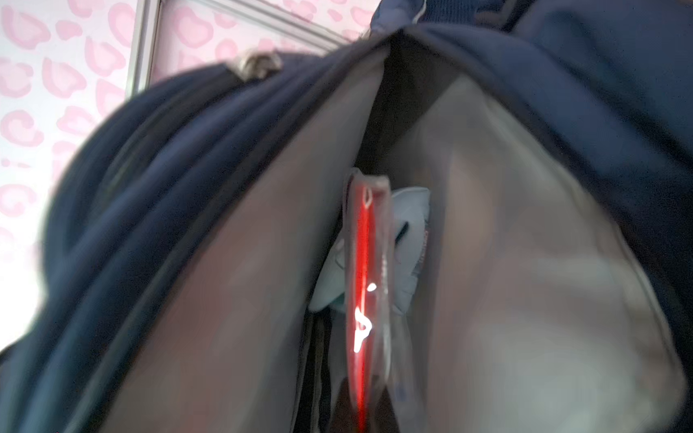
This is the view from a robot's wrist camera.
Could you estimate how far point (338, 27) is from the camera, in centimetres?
Around 60.1 cm.
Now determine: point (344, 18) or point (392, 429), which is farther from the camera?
That's point (344, 18).
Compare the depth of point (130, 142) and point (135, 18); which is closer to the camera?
Point (130, 142) sits closer.
